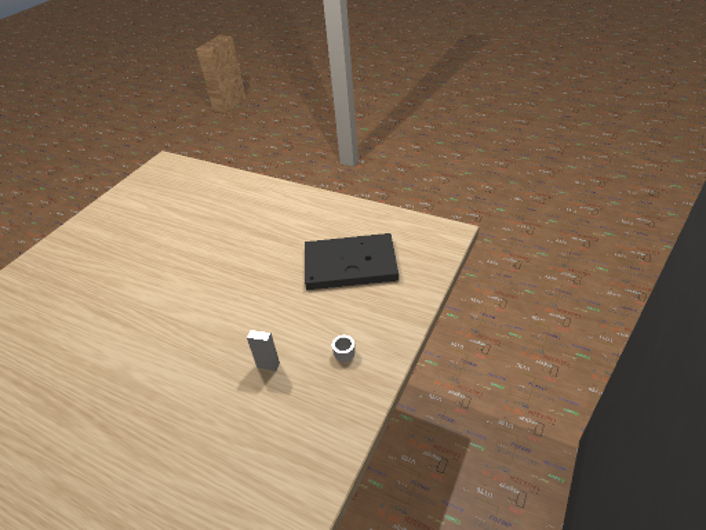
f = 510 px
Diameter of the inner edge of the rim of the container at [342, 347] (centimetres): 2.6
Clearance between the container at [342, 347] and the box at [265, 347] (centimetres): 8.4
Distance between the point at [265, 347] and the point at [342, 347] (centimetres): 12.7
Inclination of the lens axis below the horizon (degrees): 44
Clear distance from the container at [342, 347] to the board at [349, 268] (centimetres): 12.8
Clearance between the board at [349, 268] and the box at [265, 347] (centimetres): 15.7
